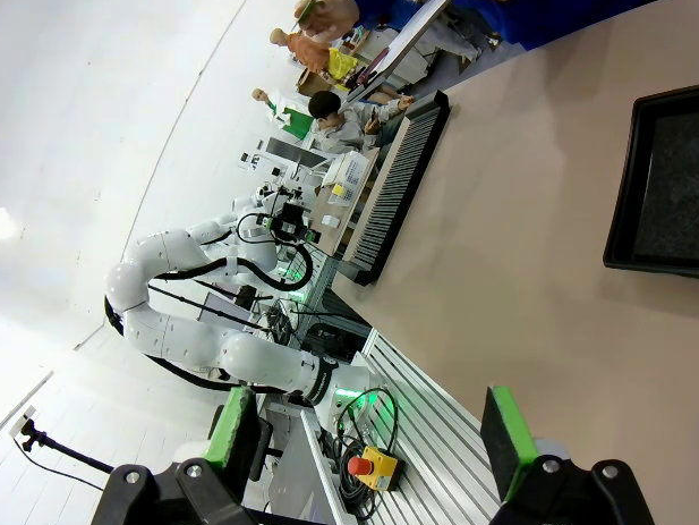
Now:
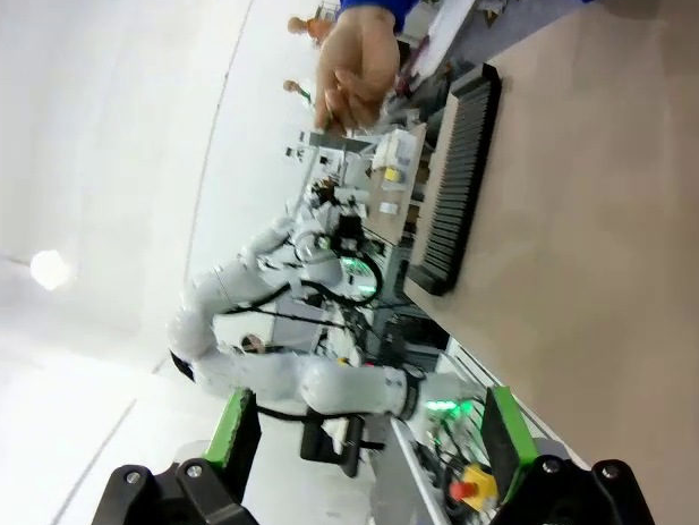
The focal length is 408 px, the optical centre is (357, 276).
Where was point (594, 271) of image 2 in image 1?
[494, 256]
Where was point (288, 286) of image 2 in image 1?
[224, 261]
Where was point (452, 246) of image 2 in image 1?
[380, 243]
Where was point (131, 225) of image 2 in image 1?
[79, 199]
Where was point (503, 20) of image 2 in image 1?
[474, 69]
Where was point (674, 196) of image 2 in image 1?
[566, 195]
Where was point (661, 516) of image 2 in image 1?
hidden
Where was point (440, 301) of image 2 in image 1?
[362, 292]
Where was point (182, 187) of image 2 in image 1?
[136, 172]
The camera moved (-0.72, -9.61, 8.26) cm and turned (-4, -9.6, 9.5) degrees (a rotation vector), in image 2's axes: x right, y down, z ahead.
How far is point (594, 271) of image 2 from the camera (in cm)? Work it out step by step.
Match in image 1: (494, 256)
Lens distortion: too large to triangulate
Depth: about 41.9 cm
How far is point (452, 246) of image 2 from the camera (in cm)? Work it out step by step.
Match in image 1: (380, 243)
Lens distortion: small
Without the rotation = (380, 243) rotated by (4, 9.6, -9.5) degrees = (442, 204)
Shift in y = 204 - 246 = -42 px
Pixels from centre = 204 - 276 = -72 px
Depth = (focal length * move down - pixels from centre * move ahead) / shift = (408 * (-9.61) - (-72) * 8.26) / (-42) = (-3920.88 - (-594.72)) / (-42) = -3326.16 / (-42) = 79.2 cm
